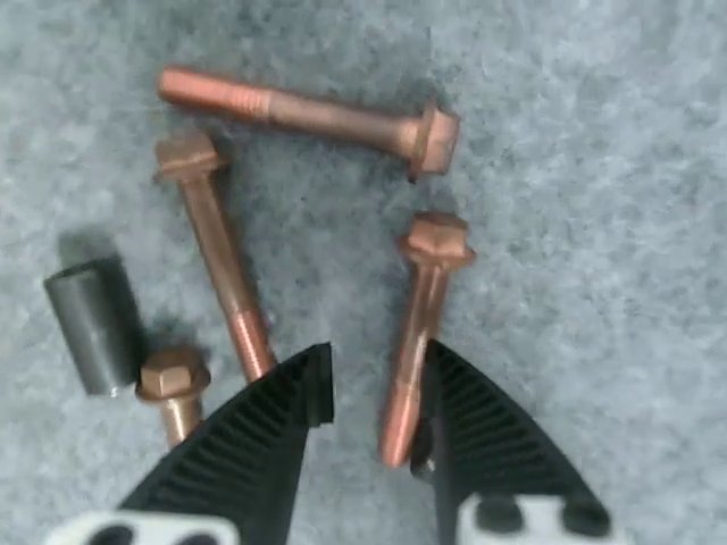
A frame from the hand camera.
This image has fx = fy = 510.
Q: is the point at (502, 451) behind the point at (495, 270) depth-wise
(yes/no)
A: No
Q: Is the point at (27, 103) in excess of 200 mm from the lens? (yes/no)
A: No
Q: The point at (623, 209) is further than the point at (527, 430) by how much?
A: About 50 mm
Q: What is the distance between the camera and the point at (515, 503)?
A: About 71 mm
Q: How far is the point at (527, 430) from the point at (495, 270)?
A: About 63 mm
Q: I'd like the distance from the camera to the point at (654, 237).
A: About 137 mm
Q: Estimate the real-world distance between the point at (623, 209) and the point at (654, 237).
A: About 12 mm
